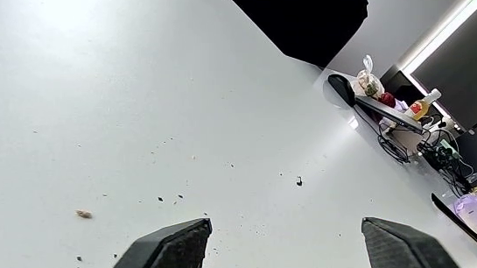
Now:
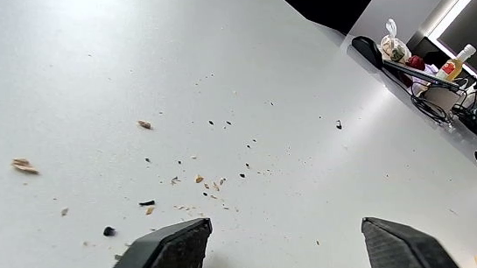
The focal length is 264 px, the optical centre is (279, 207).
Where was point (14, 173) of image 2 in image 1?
out of view
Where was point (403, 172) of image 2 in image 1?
[356, 226]
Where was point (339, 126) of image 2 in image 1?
[298, 180]
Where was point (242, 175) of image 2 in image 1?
hidden
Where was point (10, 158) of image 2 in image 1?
out of view
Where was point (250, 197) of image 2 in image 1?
out of view
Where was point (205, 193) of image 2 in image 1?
out of view
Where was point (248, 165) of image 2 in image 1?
hidden
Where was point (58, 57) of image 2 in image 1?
out of view
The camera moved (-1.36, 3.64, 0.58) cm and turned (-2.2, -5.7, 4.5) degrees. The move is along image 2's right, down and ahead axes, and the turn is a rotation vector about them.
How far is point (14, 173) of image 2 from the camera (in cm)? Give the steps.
In image 1: out of view, so can't triangulate
Depth ≈ 8.0 cm
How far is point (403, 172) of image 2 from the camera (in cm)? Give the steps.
In image 1: (356, 226)
Lens distortion: small
Without the rotation = (356, 226) rotated by (2.2, 5.7, -4.5) degrees = (386, 209)
Disparity in y = 209 - 172 = 37 px
Pixels from centre = 209 - 207 = 2 px
Depth = (focal length × move down - pixels from centre × move ahead) / disparity = (264 × 3.64 - 2 × 0.58) / 37 = (960.96 - 1.16) / 37 = 959.8 / 37 = 25.9 cm
